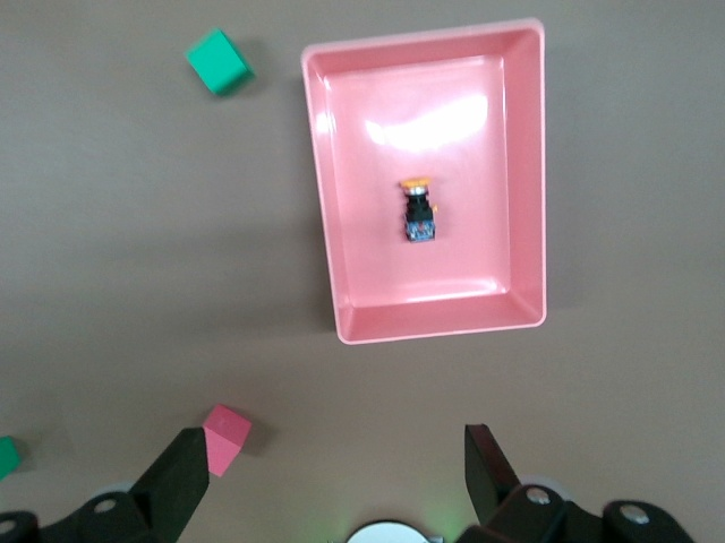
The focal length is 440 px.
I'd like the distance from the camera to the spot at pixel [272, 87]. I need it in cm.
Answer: 53.4 centimetres.
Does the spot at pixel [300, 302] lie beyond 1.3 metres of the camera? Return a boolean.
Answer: False
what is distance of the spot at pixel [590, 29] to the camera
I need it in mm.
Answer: 510 millimetres.
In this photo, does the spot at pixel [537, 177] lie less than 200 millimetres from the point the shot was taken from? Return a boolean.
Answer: False
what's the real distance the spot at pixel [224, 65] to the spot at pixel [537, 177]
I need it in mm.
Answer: 368 millimetres.
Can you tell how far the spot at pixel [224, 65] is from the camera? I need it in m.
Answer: 0.486 metres.
